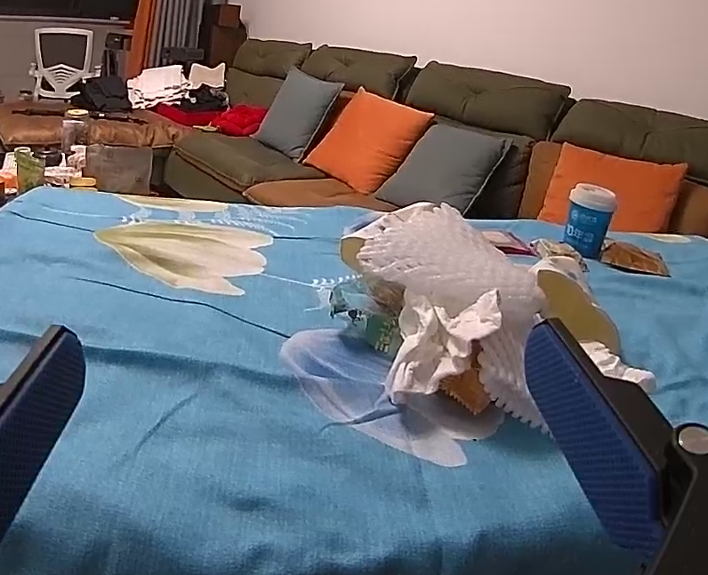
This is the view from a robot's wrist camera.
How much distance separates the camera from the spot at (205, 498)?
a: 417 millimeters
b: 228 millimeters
b
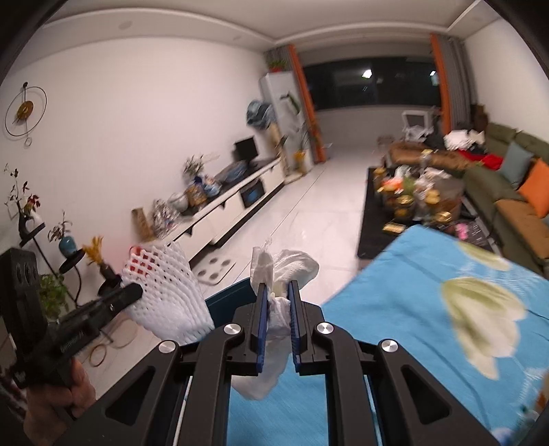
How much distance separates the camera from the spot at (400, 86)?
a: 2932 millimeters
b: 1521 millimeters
a
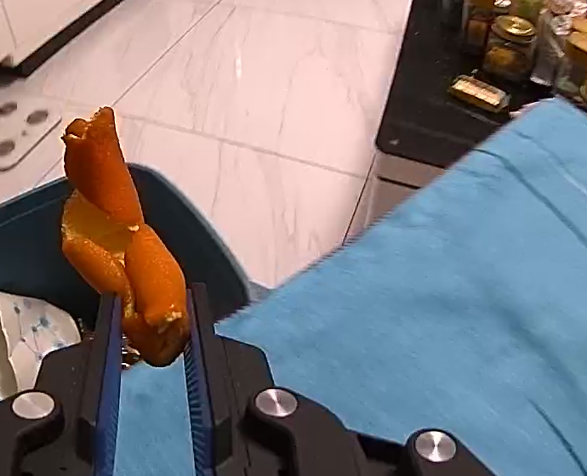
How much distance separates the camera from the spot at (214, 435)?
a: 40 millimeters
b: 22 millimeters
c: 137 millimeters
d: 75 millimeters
d
